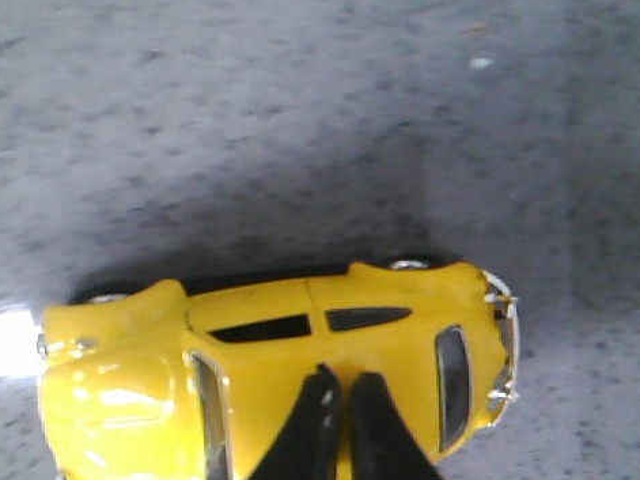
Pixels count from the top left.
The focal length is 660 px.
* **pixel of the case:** no case in view
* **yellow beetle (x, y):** (x=131, y=399)
